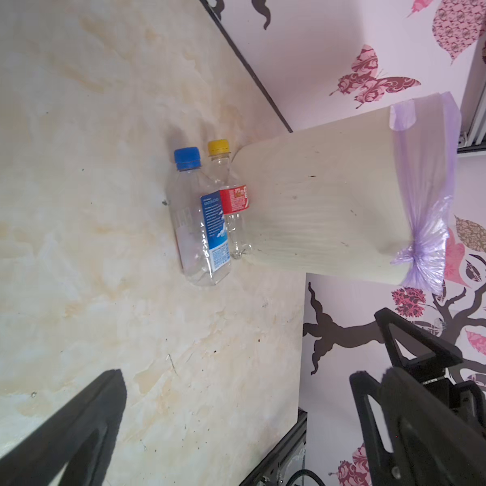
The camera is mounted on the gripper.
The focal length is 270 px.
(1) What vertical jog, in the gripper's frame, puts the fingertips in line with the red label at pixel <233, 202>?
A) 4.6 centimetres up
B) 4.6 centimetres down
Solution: B) 4.6 centimetres down
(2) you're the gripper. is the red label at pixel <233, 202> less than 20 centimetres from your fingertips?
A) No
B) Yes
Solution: A) No
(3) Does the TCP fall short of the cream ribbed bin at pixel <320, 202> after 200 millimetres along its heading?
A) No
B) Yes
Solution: B) Yes
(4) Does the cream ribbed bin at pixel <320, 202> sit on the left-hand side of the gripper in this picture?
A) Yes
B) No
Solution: B) No
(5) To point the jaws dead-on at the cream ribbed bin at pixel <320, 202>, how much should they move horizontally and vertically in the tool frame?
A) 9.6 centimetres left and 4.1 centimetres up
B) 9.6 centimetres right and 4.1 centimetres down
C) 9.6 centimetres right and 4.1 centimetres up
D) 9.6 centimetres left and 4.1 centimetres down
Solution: B) 9.6 centimetres right and 4.1 centimetres down
